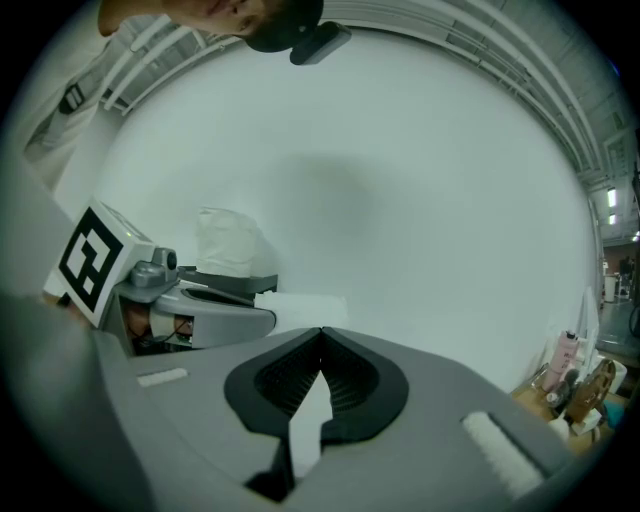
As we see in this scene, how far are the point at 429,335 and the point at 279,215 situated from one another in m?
0.410

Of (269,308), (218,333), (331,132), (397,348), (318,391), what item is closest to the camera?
(397,348)

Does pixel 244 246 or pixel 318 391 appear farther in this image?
pixel 318 391

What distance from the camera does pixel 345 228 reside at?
0.287 metres

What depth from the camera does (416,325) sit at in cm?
26.7

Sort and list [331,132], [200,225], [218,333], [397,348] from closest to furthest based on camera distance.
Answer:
[397,348] → [218,333] → [200,225] → [331,132]

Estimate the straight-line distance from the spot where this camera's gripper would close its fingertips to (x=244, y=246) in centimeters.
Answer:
18.2

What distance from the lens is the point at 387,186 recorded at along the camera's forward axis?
0.290 m

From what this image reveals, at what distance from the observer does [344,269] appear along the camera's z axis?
0.925 ft

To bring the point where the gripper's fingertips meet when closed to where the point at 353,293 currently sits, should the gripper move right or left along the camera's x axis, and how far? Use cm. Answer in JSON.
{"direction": "right", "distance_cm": 6.9}

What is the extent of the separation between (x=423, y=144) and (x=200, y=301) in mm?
523

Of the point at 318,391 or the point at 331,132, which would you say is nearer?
the point at 318,391

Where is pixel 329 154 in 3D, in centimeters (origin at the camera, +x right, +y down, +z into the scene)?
(1.9, -22.1, 29.9)

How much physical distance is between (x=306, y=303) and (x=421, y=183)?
34.9 centimetres

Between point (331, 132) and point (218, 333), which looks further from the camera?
point (331, 132)

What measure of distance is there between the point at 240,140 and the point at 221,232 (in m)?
0.294

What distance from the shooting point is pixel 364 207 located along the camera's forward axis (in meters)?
0.288

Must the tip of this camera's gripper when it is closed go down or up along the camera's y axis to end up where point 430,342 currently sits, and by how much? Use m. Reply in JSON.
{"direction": "down", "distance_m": 0.142}

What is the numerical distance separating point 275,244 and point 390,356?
26.9cm

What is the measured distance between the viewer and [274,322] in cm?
13.7

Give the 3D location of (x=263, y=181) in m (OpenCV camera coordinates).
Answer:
(-0.126, -0.159, 0.300)

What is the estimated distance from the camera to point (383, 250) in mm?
281

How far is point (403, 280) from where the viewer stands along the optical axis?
27.5cm

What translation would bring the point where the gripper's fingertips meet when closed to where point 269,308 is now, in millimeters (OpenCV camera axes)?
(-46, 2, 38)

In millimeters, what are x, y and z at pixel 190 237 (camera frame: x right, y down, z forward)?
(-319, -41, 300)

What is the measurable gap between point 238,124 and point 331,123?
0.263 meters

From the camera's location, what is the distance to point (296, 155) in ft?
0.989
